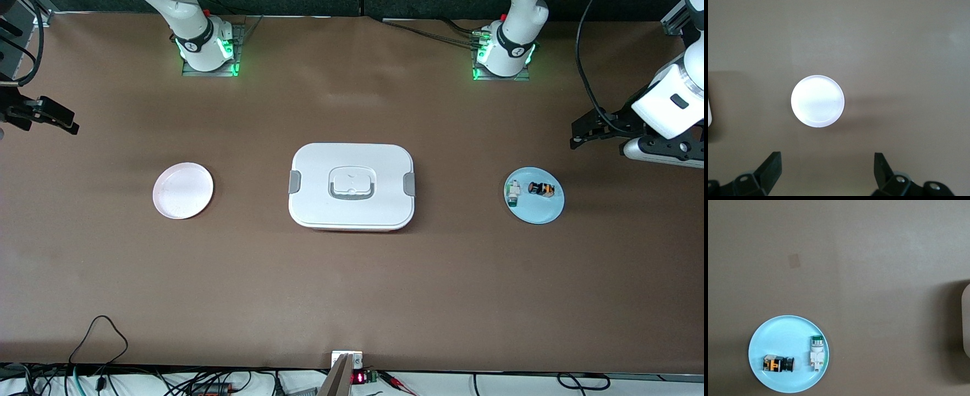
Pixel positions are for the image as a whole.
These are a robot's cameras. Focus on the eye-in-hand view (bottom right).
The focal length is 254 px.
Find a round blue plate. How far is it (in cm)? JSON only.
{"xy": [787, 334], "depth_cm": 58.9}
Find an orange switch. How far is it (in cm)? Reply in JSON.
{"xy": [778, 364], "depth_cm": 57.0}
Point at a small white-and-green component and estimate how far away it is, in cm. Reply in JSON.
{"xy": [816, 353], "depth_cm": 56.8}
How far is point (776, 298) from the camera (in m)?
0.58
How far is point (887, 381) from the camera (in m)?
0.62
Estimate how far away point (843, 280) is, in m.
0.58
